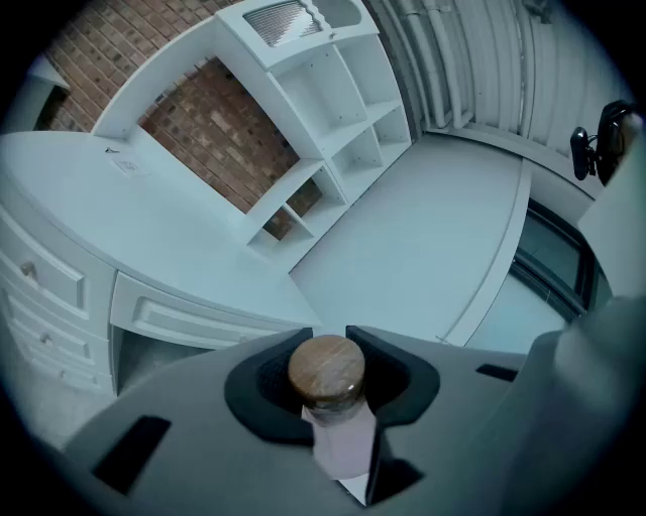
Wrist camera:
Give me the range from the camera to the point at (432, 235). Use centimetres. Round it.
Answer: 83
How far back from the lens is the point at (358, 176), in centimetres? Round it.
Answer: 86
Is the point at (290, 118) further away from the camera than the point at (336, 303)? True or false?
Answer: False
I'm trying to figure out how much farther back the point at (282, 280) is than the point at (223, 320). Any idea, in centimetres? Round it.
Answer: 37
